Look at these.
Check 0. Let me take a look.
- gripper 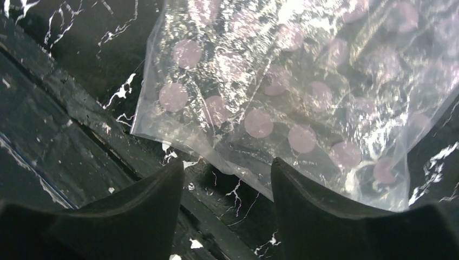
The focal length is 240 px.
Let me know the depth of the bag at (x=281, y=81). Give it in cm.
about 20.7 centimeters
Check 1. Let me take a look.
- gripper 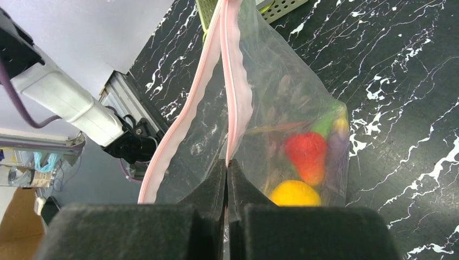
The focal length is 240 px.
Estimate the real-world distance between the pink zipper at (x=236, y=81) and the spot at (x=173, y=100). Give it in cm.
about 52.1 centimeters
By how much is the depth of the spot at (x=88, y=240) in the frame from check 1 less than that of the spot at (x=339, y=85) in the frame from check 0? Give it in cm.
17.3 centimeters
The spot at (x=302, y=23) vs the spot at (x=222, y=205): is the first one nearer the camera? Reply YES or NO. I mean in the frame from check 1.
NO
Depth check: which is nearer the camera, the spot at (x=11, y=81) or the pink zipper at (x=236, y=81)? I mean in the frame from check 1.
the pink zipper at (x=236, y=81)
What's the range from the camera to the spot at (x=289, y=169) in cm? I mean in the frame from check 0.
about 12.2 centimeters
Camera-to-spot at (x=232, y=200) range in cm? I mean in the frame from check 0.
about 21.5 centimeters
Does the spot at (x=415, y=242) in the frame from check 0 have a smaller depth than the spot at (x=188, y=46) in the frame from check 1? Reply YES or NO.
YES
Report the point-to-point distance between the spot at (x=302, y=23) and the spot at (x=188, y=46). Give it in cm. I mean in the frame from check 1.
about 28.7 centimeters
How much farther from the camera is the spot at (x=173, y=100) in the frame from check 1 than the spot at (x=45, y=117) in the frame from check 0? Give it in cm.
36.7 centimeters
